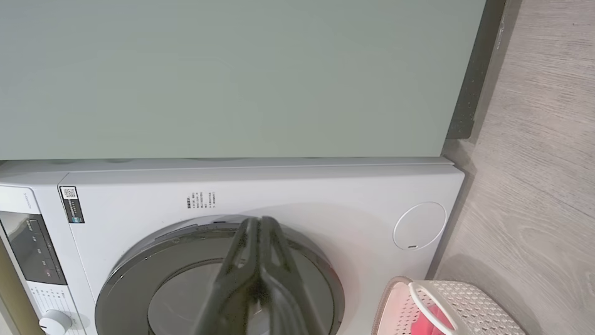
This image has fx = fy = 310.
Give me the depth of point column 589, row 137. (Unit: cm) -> The camera is 45.6 centimetres from point column 589, row 137.
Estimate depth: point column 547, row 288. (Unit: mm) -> 491 millimetres, roughly.
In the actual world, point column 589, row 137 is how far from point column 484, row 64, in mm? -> ~214 millimetres
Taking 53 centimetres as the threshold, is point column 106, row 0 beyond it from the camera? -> No.
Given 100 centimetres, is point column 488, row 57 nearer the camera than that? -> Yes.
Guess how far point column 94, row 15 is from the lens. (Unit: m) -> 0.392 metres, roughly.
